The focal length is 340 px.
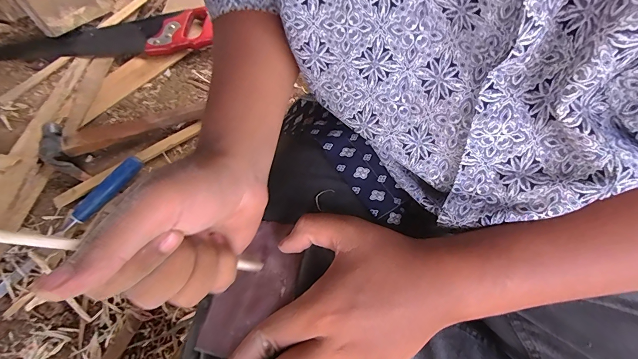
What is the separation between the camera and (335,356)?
217 mm

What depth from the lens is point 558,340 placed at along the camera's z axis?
0.290 metres

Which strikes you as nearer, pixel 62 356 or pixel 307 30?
pixel 307 30

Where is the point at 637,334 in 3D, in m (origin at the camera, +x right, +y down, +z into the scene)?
(0.263, 0.128, 0.265)

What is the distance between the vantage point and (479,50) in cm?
20.3

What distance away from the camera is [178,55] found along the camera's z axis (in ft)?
2.018

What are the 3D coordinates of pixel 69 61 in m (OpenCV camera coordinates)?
(-0.444, -0.211, 0.621)

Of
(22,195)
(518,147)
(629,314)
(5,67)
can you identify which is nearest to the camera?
(518,147)

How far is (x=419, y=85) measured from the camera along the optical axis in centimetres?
23.6

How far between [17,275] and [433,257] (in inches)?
20.68

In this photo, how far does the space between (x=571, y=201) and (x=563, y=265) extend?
4.2 centimetres

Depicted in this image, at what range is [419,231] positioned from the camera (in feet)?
0.877

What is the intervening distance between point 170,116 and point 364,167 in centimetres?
37.5

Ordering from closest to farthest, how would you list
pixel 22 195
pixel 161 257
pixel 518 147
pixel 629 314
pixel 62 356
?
pixel 161 257 < pixel 518 147 < pixel 629 314 < pixel 62 356 < pixel 22 195

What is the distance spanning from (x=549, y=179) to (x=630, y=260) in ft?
0.237

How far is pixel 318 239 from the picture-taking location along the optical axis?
9.82 inches

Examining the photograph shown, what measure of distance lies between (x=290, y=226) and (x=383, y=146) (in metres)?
0.101

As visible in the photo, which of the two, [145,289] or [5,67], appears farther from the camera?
[5,67]

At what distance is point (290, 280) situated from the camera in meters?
0.255

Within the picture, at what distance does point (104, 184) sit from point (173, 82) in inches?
8.52

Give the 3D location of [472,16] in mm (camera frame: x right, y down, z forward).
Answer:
(87, -91, 182)

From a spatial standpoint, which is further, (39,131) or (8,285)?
(39,131)

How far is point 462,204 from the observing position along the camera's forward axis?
0.803ft
